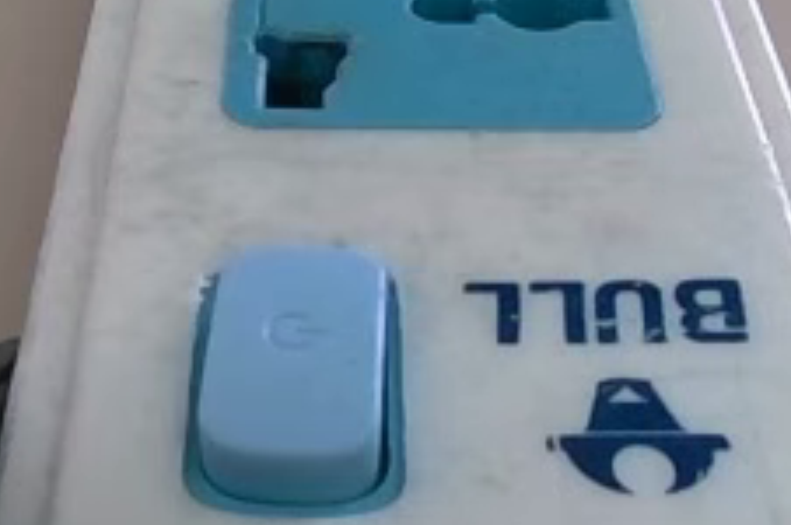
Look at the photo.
Prompt: What's the blue switch's width?
Response: About 12 mm.

